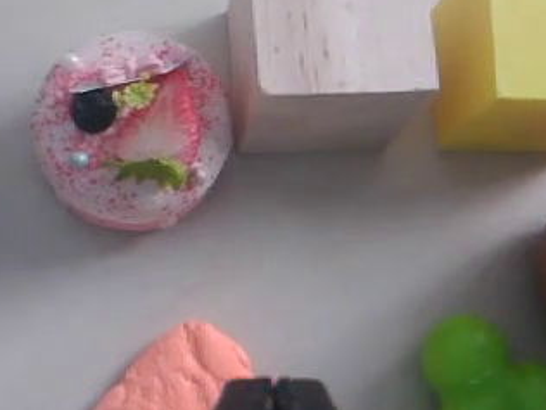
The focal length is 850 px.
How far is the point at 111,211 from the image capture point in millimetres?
282

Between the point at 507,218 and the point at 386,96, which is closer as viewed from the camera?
the point at 386,96

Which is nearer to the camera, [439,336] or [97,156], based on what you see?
[97,156]

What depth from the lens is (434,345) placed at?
30.2 cm

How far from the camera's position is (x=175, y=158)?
26.6 cm

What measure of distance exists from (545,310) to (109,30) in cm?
19.9

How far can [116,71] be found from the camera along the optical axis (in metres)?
0.275

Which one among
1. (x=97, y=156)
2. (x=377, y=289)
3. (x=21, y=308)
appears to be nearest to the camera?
(x=97, y=156)

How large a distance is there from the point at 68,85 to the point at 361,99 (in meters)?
0.097

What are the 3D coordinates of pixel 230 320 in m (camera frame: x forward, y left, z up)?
(0.310, 0.016, -0.042)

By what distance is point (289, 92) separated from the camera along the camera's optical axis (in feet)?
0.890

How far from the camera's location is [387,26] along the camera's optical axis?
0.282 meters

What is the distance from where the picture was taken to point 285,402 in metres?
0.106

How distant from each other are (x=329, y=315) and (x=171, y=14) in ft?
0.435

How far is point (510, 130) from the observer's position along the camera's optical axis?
0.316 meters

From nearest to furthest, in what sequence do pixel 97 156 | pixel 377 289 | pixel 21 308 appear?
pixel 97 156 < pixel 21 308 < pixel 377 289

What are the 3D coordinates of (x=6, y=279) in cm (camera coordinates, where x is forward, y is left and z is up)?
(30.2, 9.5, -2.6)

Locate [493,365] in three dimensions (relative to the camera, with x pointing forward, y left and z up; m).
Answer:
(0.294, -0.076, -0.056)

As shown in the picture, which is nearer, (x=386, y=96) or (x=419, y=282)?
(x=386, y=96)

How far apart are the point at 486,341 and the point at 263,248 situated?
0.087m

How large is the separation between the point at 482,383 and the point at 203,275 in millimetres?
106

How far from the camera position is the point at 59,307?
302mm
